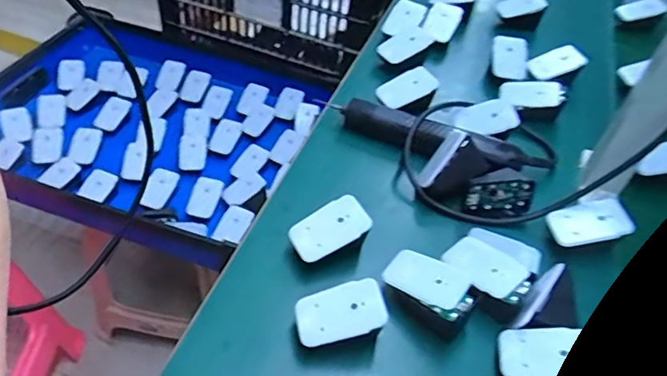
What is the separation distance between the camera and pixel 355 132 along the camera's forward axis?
610mm

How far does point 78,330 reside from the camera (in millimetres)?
1158

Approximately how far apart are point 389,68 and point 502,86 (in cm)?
14.3

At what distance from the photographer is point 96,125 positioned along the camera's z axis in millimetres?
944

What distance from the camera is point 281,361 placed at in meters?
0.429

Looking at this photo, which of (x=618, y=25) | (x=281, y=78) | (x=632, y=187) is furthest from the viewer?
(x=281, y=78)

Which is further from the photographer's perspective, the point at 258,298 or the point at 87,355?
the point at 87,355

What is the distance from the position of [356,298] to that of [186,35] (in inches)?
33.92

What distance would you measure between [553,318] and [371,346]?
0.151 m

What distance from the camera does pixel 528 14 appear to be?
2.536 ft

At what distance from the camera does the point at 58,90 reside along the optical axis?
3.311 ft

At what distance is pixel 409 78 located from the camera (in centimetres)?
62.5

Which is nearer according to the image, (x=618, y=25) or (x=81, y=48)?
(x=618, y=25)

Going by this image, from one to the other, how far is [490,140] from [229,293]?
31.3cm

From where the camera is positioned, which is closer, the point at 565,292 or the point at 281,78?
the point at 565,292

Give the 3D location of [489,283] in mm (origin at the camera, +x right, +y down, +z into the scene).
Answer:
(131, 80, 443)

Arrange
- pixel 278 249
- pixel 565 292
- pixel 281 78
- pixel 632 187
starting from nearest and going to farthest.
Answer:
pixel 565 292 < pixel 278 249 < pixel 632 187 < pixel 281 78

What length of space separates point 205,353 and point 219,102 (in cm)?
66.8

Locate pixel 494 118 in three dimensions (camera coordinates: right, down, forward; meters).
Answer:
(0.183, -0.079, 0.596)

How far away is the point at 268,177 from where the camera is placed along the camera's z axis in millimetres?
898

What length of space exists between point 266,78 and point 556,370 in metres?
0.810

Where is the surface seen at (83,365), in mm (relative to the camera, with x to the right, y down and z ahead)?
(-541, 383, 1138)

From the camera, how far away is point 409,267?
460 millimetres
